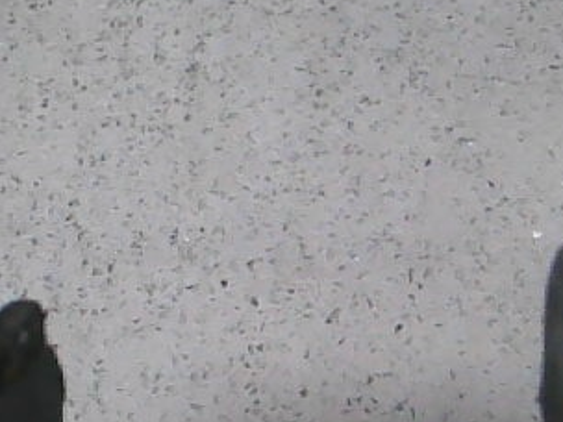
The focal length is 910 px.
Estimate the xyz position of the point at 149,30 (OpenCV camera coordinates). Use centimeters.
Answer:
(-4.4, -5.9, 29.5)

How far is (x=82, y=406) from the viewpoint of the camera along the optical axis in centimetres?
25.1

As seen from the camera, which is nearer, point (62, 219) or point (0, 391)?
point (0, 391)

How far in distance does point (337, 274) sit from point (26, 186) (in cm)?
9.6

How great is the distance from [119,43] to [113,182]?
0.161 ft

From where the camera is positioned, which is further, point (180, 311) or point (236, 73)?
point (236, 73)

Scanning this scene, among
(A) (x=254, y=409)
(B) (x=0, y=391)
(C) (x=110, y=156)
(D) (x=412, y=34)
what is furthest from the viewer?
(D) (x=412, y=34)

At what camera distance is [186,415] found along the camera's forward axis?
9.93 inches

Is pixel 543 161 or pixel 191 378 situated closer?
pixel 191 378

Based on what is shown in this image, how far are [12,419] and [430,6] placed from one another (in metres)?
0.239

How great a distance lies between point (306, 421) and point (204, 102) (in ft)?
0.332

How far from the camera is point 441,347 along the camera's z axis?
264mm

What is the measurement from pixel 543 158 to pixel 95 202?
0.140 metres

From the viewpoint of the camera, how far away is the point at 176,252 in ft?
0.881

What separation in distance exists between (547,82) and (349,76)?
0.066 m

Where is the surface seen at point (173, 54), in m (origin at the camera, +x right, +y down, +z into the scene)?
(-0.035, -0.051, 0.293)

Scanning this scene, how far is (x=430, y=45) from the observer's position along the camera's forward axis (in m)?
0.301

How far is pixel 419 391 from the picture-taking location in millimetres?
259

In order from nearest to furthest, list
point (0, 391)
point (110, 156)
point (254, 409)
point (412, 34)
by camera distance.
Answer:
point (0, 391) < point (254, 409) < point (110, 156) < point (412, 34)

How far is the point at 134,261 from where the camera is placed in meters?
0.267

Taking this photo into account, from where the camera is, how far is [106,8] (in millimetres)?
297

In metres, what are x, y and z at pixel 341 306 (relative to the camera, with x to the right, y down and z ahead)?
(0.017, 0.027, 0.266)

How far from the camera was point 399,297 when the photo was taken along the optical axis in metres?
0.268
